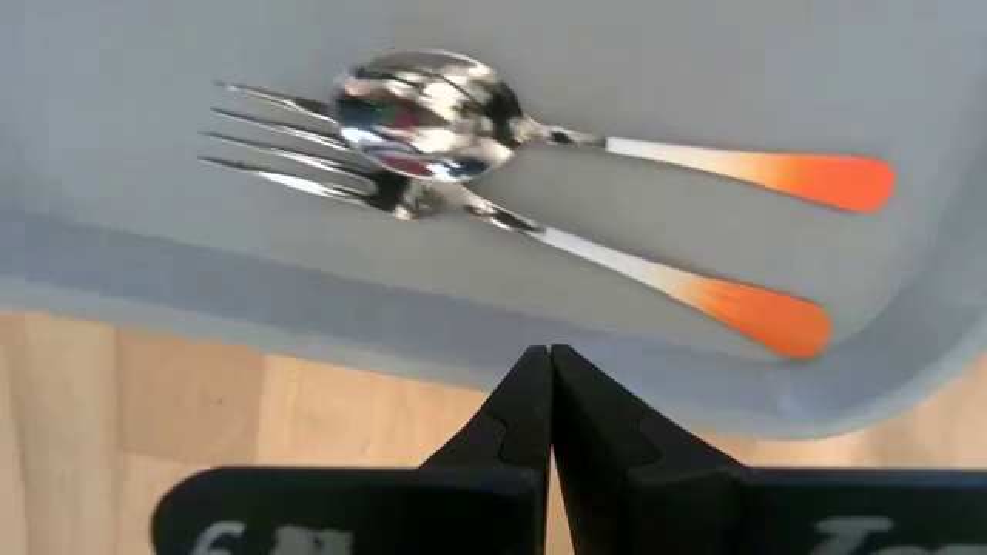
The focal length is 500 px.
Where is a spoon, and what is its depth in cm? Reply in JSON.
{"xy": [434, 117], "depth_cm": 14.2}
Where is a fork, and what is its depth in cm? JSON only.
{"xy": [782, 321], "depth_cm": 17.8}
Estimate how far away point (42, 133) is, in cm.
13.9
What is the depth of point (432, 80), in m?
0.140
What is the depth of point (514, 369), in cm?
9.2
